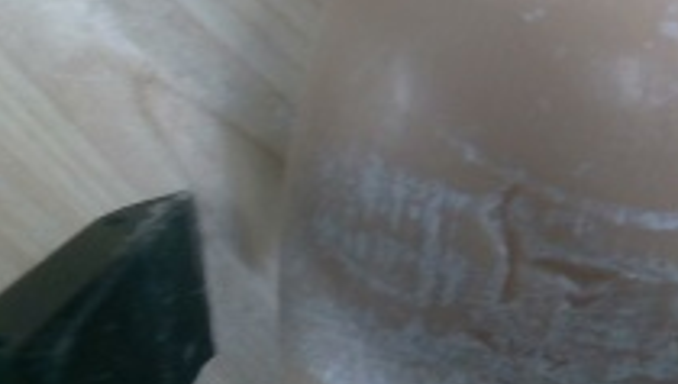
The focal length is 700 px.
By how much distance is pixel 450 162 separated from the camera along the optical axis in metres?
0.065

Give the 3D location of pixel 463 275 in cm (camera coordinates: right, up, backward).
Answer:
(1.3, -0.8, -6.9)

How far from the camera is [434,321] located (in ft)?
0.238

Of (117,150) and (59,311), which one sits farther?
(117,150)

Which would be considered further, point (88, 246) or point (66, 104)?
point (66, 104)

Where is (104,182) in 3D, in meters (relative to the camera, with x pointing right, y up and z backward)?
(-0.033, 0.001, -0.110)

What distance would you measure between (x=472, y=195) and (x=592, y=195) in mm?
11

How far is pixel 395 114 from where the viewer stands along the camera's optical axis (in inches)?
2.60

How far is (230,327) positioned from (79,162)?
0.033m

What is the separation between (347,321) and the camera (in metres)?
0.077

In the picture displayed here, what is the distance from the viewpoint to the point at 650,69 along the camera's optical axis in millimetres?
60

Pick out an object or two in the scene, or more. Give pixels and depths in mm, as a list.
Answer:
- tan oval soap bar (540, 185): 64 mm

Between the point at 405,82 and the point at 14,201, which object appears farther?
the point at 14,201

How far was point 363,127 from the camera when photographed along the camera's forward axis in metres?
0.068

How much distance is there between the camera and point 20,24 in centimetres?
10.3

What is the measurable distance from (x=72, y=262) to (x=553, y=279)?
4.7 cm

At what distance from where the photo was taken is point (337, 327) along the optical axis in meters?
0.078
